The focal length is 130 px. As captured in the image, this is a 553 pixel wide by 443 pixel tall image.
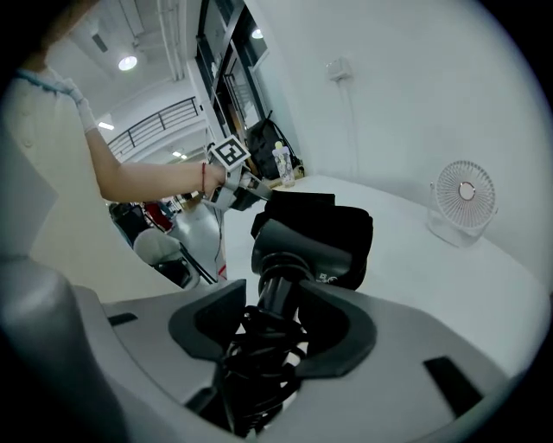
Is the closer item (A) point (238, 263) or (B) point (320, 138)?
(A) point (238, 263)

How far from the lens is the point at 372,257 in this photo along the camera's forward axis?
0.757ft

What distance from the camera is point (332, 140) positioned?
57.8 cm

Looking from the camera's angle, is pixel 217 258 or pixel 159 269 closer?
pixel 159 269

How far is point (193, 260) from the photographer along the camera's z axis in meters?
0.848

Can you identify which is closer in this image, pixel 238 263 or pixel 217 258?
pixel 238 263

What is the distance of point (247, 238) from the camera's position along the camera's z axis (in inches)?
16.83

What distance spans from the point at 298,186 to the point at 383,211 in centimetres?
44.4

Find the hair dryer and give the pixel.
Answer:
(310, 247)

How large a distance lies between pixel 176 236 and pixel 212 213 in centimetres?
101.1

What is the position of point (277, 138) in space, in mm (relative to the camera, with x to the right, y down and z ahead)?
(29, -555, 819)

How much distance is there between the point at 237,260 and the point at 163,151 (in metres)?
5.658

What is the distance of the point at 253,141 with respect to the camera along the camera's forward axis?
791mm

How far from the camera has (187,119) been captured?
3231 mm

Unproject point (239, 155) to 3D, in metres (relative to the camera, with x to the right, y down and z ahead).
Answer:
(-0.074, -0.137, 0.263)

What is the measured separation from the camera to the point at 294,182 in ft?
2.361

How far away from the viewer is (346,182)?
57.5 cm

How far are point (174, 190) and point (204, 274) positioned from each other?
82.8 centimetres
